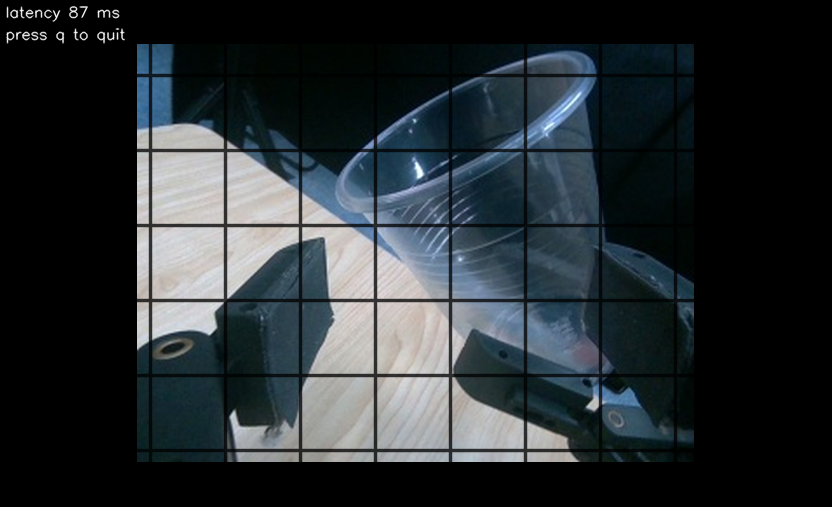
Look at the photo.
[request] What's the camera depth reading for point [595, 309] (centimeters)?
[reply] Roughly 10.4 centimetres
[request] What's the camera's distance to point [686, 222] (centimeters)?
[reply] Roughly 91.9 centimetres
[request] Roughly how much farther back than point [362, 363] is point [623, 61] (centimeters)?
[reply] Roughly 58.5 centimetres
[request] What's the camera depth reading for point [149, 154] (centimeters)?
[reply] Roughly 38.1 centimetres
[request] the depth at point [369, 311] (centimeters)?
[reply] Roughly 34.3 centimetres
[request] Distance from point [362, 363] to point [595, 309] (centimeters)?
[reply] Roughly 22.7 centimetres
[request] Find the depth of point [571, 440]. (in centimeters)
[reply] Roughly 11.8 centimetres
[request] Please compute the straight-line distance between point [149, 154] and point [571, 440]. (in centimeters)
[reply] Roughly 44.0 centimetres
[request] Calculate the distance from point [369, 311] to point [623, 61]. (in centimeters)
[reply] Roughly 91.5 centimetres
